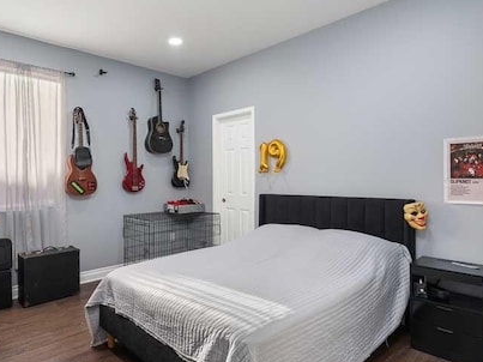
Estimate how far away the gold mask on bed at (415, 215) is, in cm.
256.6
